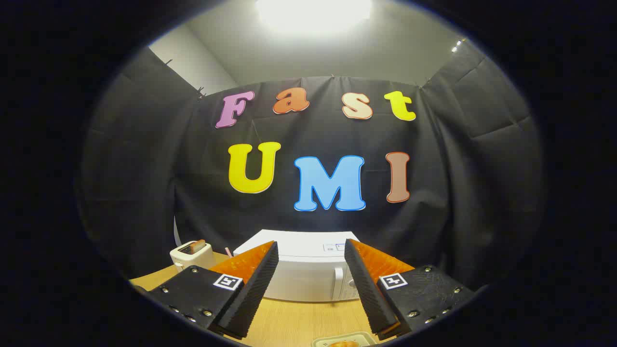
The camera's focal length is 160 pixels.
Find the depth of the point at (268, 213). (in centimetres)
~74.3 cm.
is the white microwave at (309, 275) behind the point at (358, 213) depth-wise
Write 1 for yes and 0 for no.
0
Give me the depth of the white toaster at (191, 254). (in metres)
~0.400 m.
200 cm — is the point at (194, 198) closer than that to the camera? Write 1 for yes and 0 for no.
1
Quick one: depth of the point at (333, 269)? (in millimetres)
~355 mm.
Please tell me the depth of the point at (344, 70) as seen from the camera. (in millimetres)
~1461 mm.
